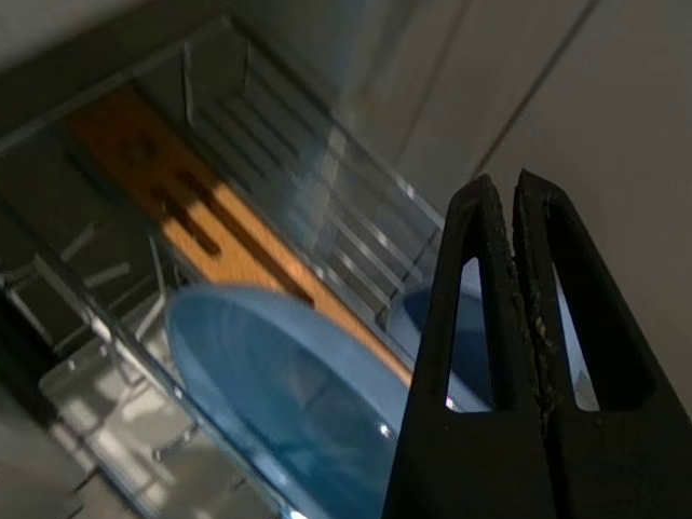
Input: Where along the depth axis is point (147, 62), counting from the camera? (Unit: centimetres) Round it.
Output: Around 46 cm
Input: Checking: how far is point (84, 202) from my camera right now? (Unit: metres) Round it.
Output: Around 0.48 m
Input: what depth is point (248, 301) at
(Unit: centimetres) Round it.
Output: Around 35 cm
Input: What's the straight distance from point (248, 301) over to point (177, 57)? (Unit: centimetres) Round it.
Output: Around 22 cm
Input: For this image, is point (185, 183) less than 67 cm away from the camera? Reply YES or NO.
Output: YES
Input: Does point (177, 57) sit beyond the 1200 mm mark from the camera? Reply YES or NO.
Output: NO
